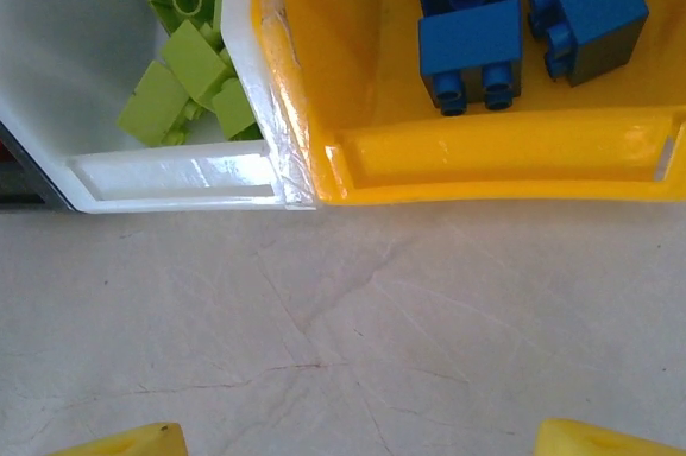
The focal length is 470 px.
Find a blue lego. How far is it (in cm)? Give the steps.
Location: (590, 24)
Edges: (534, 35), (640, 35)
Size in pixels = 640 - 534 = 106 px
True size: about 3.3 cm
Depth = focal length * true size / size in pixels = 470 * 3.3 / 106 = 14.6 cm
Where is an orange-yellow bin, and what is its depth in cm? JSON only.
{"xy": [339, 42], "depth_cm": 15.3}
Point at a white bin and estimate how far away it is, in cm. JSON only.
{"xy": [64, 49], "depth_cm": 19.1}
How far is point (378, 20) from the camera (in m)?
0.188
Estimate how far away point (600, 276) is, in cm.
16.1
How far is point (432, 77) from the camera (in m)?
0.151
